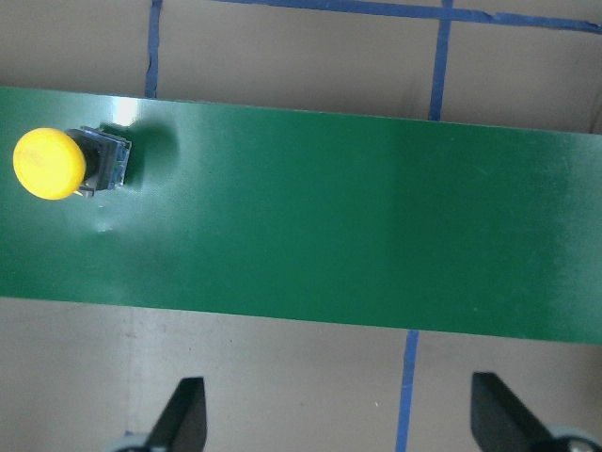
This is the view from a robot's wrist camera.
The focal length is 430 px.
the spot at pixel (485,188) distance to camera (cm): 30
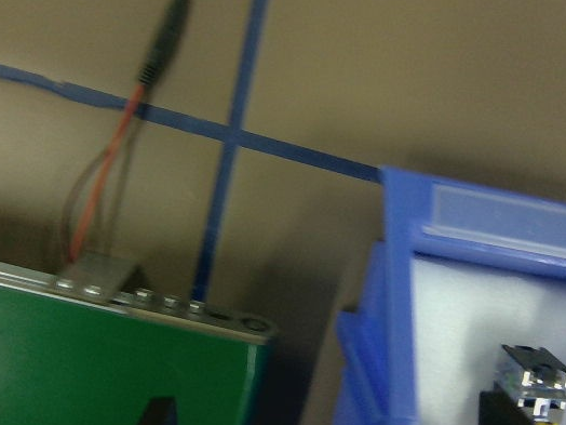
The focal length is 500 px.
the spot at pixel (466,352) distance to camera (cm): 34
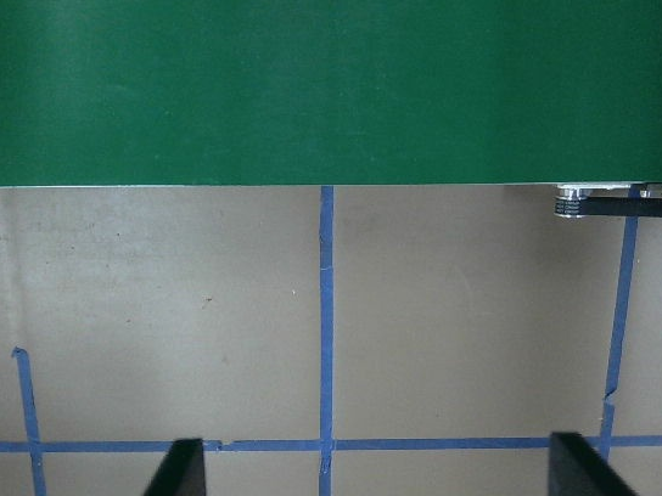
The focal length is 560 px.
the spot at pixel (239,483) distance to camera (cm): 49
